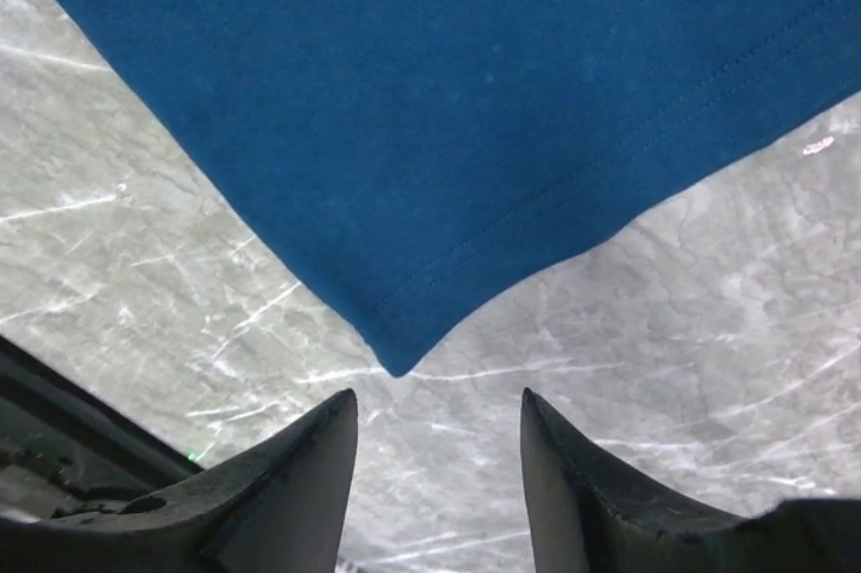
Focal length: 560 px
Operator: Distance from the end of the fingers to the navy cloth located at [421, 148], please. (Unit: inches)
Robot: Approximately 3.0 inches.
